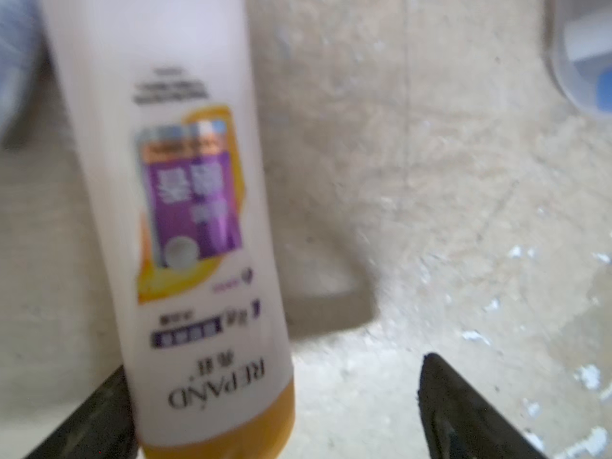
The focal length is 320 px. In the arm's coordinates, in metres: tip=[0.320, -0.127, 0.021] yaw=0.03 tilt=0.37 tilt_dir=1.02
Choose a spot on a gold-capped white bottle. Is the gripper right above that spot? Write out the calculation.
Gold-capped white bottle: pixel (166, 156)
Where the gripper would land: (286, 374)
Error right in the image ≈ -0.027 m
Error up in the image ≈ 0.062 m
Image right, in the arm's axes = (cos(yaw), sin(yaw)) = (cos(0.03), sin(0.03)) = (1.000, 0.030)
Image up, in the arm's axes = (-sin(yaw), cos(yaw)) = (-0.030, 1.000)
Move = error right × image right + error up × image up = -0.027 × (1.000, 0.030) + 0.062 × (-0.030, 1.000) = (-0.029, 0.061) m
New position = tip + move = (0.320, -0.127) + (-0.029, 0.061) = (0.291, -0.066) m
Length of the move = √((-0.029)² + 0.061²) = 0.068 m
Lined up (within 0.02 m)? 0.068 ≥ 0.02, so no
